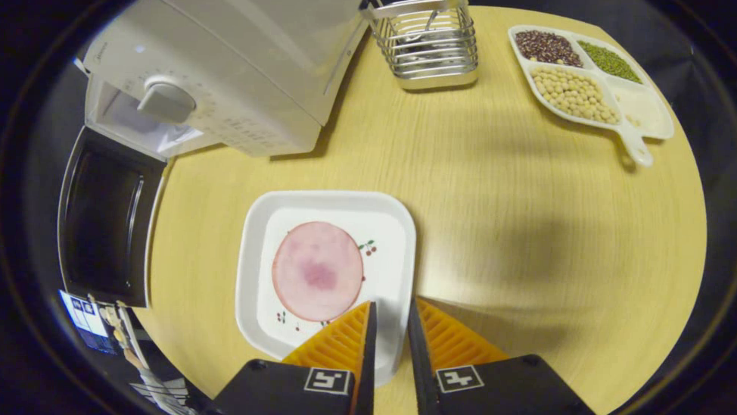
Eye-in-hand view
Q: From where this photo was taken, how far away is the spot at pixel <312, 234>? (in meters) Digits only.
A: 0.174
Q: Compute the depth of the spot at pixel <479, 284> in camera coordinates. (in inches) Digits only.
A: 5.1
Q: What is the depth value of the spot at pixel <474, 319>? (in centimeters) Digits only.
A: 12.4
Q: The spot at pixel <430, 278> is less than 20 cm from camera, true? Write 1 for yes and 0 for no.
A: 1
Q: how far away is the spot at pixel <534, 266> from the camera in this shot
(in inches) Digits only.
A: 4.6
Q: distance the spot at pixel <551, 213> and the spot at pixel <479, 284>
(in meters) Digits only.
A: 0.069
